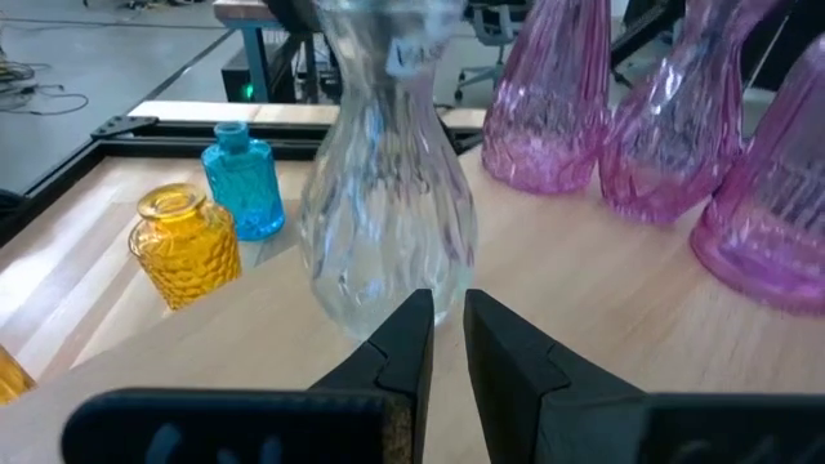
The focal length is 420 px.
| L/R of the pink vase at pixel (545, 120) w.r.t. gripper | right |
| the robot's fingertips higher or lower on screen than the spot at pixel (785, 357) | higher |
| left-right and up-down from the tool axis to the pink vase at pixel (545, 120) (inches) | right by 2.3 and up by 1.5 |
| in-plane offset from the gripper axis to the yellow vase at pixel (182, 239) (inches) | left by 7.0 and down by 1.9 |
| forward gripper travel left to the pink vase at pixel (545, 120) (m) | 0.130 |
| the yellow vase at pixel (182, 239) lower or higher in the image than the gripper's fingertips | higher |
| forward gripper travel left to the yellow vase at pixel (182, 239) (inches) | 7.2 |
